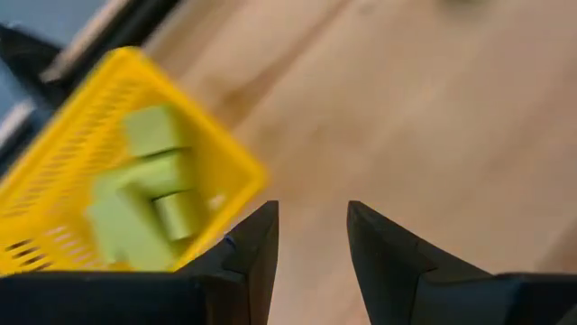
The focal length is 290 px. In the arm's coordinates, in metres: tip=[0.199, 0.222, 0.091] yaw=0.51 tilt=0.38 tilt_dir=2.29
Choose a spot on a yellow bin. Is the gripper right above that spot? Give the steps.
Yellow bin: at (54, 208)
Where the gripper would land: (316, 194)
Offset right in the picture ≈ -0.192 m
Offset up in the picture ≈ -0.009 m
Picture right, in the arm's axes = (cos(yaw), sin(yaw)) = (cos(0.51), sin(0.51)) = (0.873, 0.488)
Picture up, in the arm's axes = (-sin(yaw), cos(yaw)) = (-0.488, 0.873)
Move = offset right · picture right + offset up · picture up = -0.192 · (0.873, 0.488) + (-0.009) · (-0.488, 0.873) = (-0.163, -0.102) m
Target = tip + move = (0.199, 0.222) + (-0.163, -0.102) = (0.036, 0.120) m
Distance to move = √((-0.163)² + (-0.102)²) = 0.192 m
Lined up (within 0.02 m)? 0.192 ≥ 0.02, so no
